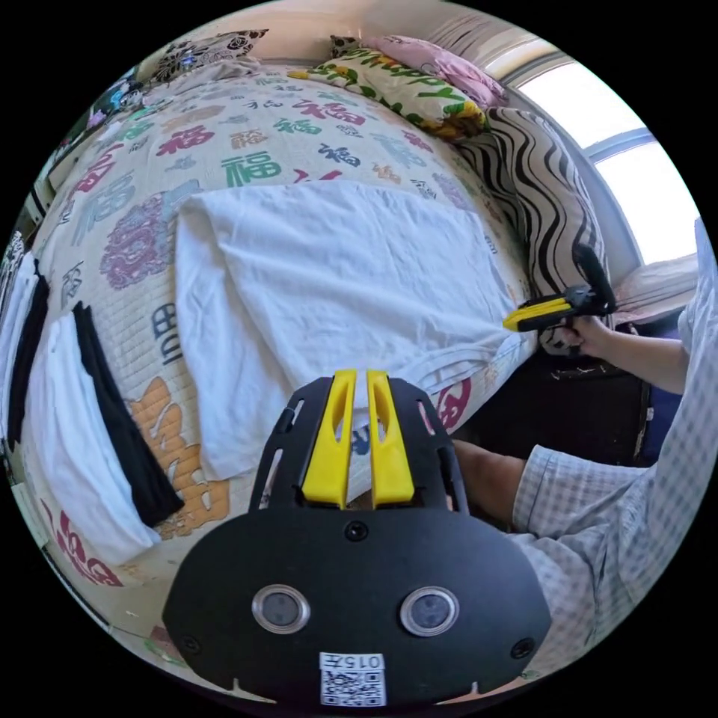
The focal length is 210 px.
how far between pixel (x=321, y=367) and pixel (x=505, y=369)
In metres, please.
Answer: Best guess: 0.465m.
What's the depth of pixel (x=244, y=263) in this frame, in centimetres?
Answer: 23.9cm from the camera.
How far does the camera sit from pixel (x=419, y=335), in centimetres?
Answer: That's 34.6cm.
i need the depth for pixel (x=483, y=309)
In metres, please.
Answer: It's roughly 0.427m from the lens.
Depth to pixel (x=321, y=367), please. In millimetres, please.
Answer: I'd say 272mm.
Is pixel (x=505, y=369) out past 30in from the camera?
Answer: no
